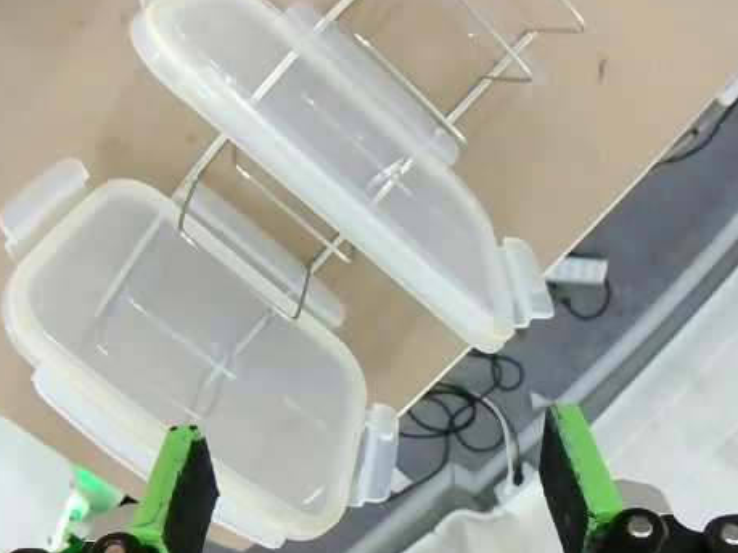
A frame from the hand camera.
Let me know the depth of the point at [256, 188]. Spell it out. Three hundred thirty-four millimetres
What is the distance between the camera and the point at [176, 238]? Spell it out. Three hundred thirty-five millimetres
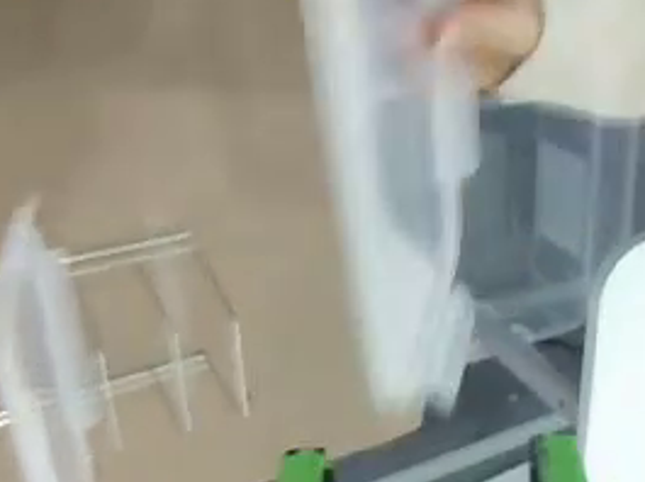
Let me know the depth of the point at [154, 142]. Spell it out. Five hundred three millimetres
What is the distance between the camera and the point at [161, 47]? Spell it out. Four hundred eighty-five millimetres
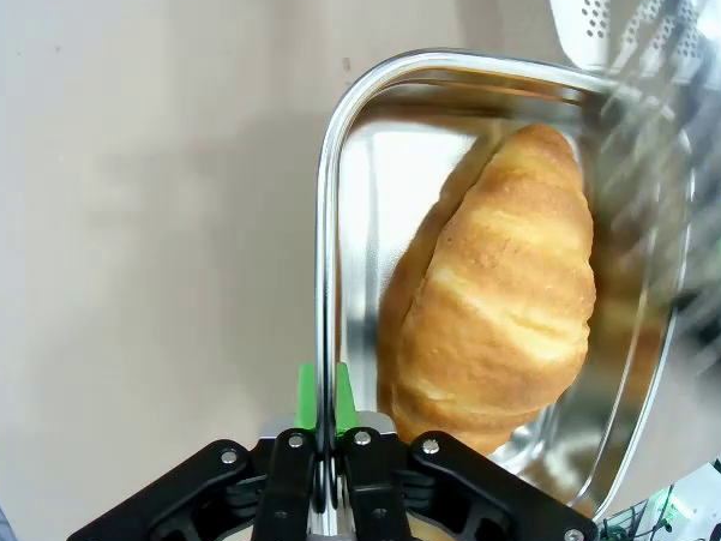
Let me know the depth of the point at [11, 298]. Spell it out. Two hundred twenty-three millimetres
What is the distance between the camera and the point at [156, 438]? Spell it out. Two hundred sixty millimetres
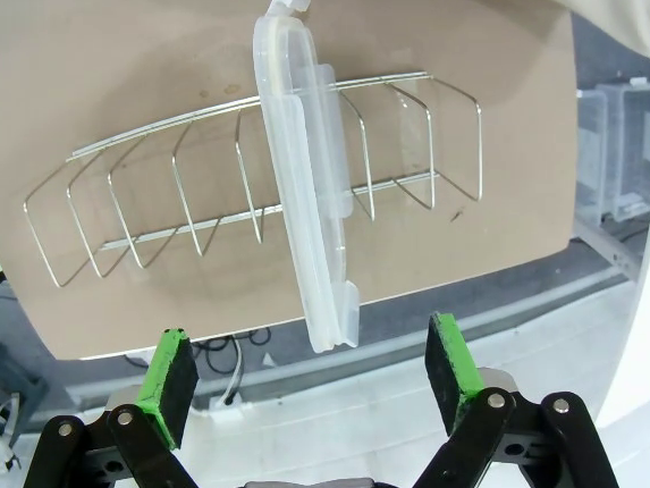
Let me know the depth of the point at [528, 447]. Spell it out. Eighty-eight millimetres
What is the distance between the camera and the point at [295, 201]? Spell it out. One hundred seventy-five millimetres
